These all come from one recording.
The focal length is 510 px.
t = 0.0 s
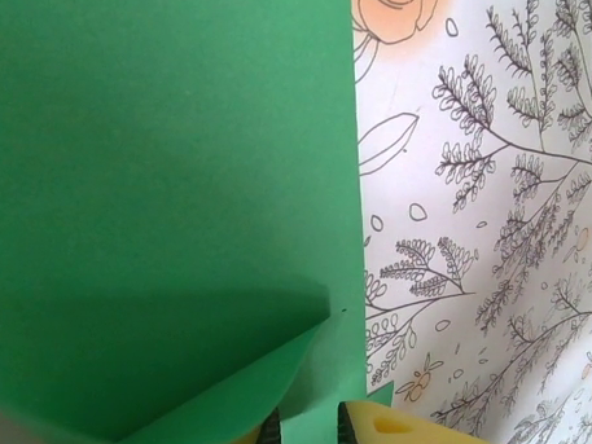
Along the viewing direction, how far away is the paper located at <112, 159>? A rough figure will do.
6 cm

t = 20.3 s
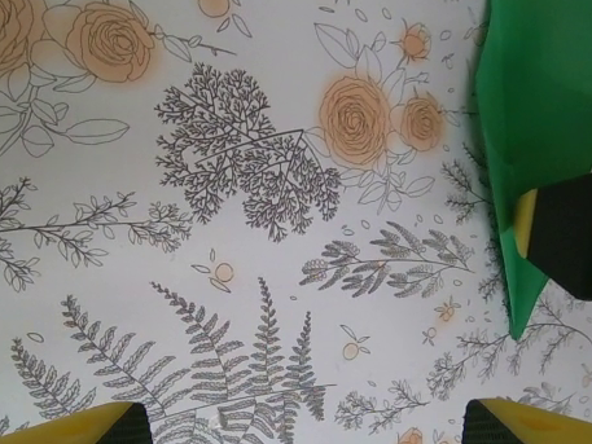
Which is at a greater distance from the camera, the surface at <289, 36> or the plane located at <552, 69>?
the plane located at <552, 69>

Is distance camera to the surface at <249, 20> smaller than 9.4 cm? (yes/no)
no

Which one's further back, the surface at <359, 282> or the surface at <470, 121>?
the surface at <470, 121>

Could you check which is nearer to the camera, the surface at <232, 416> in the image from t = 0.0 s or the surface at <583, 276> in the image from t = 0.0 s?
the surface at <232, 416> in the image from t = 0.0 s

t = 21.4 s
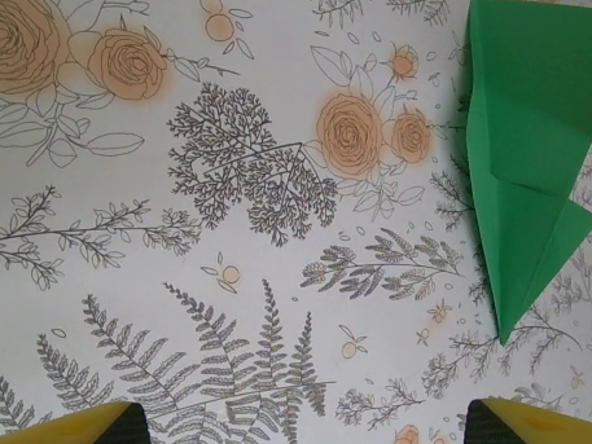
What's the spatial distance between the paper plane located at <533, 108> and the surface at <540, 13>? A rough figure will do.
5 cm

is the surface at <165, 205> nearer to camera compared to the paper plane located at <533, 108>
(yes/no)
yes

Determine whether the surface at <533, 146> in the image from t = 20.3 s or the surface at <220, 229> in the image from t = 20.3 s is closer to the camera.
the surface at <220, 229> in the image from t = 20.3 s

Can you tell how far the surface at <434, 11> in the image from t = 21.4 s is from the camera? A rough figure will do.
28 cm

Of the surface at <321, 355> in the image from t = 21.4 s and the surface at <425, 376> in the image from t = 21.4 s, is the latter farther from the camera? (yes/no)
yes

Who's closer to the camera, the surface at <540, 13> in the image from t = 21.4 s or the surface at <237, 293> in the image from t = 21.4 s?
the surface at <237, 293> in the image from t = 21.4 s

